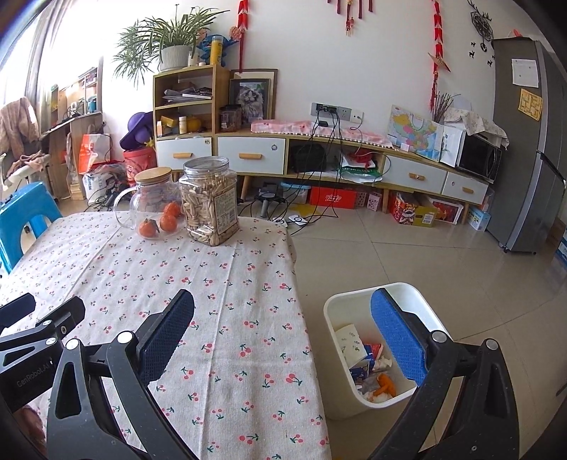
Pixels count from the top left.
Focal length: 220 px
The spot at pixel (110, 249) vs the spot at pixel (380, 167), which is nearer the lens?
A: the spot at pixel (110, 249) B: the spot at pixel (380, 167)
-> A
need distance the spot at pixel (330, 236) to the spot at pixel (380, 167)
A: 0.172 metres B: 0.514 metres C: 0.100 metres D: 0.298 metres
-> B
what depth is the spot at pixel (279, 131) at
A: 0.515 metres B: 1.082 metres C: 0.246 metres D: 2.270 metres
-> B
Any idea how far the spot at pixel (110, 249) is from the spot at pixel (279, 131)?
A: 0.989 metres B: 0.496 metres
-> A
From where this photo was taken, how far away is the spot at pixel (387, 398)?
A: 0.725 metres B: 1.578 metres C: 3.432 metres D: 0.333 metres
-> D
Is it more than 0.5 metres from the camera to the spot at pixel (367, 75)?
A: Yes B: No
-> A
